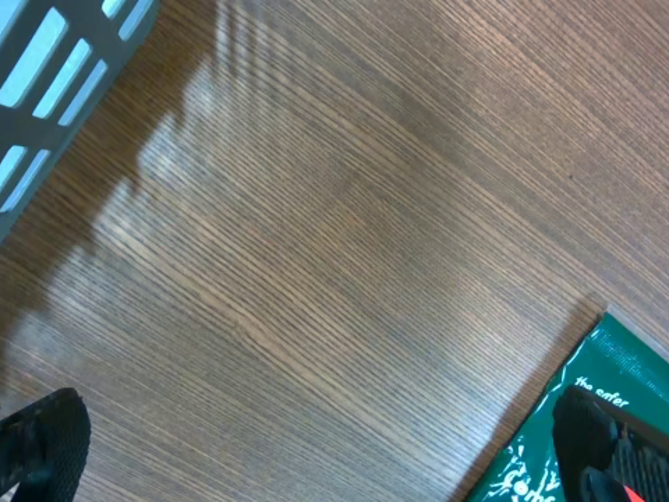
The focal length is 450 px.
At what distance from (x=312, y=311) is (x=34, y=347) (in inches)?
5.21

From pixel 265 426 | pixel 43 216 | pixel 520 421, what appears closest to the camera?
pixel 43 216

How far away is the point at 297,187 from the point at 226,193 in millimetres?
34

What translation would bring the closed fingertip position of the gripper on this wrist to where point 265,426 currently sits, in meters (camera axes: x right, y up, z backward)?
(-0.032, -0.055, -0.133)

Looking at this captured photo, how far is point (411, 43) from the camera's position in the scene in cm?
22.4

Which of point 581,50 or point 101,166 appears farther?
point 581,50

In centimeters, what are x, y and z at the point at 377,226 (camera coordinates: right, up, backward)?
(2.1, 1.2, -22.9)

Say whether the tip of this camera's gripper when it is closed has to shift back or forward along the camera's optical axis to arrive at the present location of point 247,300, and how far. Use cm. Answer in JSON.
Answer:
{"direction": "forward", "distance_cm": 12.6}

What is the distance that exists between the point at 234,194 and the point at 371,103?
80mm

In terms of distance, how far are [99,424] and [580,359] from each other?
0.255 meters

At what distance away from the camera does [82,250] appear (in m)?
0.207

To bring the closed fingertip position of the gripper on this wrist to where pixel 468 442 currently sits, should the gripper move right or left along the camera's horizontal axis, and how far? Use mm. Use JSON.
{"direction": "right", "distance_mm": 76}

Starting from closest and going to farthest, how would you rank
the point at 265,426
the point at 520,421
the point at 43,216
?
the point at 43,216 → the point at 265,426 → the point at 520,421

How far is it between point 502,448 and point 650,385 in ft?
0.314

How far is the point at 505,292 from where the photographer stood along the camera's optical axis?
0.798ft

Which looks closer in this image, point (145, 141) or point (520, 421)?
point (145, 141)

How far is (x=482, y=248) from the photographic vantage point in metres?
0.239

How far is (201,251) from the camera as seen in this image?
216 mm

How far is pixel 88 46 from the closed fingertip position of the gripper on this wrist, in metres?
0.131

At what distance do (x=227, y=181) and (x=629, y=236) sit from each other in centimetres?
21.9

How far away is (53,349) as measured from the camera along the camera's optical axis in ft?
0.684

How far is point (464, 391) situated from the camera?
0.244 m

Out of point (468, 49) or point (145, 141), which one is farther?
point (468, 49)

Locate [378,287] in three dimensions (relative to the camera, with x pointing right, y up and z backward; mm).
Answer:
(22, -19, -232)

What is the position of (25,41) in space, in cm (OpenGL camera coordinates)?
(-7.3, 4.9, -10.4)

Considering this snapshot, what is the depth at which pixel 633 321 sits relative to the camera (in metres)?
0.258

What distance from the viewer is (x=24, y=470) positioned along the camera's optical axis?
0.073 metres
